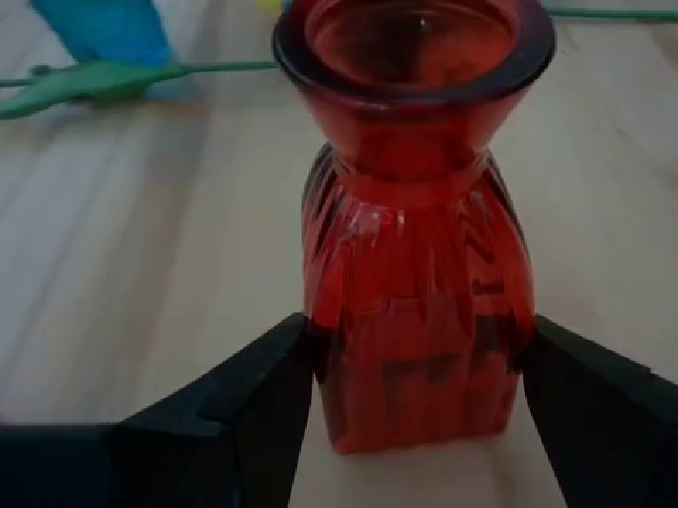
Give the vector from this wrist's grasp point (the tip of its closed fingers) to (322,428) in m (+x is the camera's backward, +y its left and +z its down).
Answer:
(-0.032, 0.025, 0.033)

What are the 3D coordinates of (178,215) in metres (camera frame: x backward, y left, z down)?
(-0.209, 0.070, -0.017)

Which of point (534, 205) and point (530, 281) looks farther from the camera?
point (534, 205)

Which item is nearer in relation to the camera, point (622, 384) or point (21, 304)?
point (622, 384)

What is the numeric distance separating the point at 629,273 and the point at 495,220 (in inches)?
3.87

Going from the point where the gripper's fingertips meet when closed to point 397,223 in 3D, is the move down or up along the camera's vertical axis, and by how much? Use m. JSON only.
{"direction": "up", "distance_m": 0.026}

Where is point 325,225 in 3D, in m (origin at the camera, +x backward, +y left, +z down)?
(-0.094, 0.002, -0.006)

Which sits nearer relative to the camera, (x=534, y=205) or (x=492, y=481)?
(x=492, y=481)

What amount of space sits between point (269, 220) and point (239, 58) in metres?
0.142

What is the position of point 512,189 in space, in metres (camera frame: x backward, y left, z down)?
(-0.187, -0.073, -0.027)

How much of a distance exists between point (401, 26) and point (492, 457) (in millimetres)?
114

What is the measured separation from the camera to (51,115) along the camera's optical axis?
27.6 cm

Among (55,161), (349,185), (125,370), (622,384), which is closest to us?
(622,384)

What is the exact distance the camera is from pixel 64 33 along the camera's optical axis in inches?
10.63

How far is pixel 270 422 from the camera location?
73 millimetres

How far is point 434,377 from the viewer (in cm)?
10.3

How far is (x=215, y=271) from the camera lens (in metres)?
0.185

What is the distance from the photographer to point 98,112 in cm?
27.1

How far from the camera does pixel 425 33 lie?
82 mm

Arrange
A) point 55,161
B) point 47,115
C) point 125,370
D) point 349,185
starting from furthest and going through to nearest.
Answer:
point 47,115 > point 55,161 > point 125,370 > point 349,185

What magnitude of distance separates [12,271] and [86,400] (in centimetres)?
7.9

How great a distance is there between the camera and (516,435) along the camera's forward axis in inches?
5.05

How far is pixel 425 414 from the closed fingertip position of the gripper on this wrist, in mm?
21

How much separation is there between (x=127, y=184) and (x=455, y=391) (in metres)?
0.187

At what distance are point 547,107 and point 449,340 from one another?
17.0cm

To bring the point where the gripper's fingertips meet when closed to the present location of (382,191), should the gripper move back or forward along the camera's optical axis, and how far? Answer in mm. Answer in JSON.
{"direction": "back", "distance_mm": 25}

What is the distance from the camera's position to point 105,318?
0.590ft
